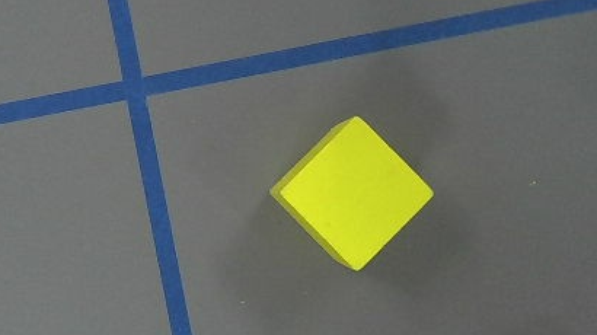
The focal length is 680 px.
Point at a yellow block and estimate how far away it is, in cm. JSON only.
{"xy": [353, 192], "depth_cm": 29.6}
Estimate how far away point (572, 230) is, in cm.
34.7
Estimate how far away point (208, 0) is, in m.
0.344
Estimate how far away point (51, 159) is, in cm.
34.4
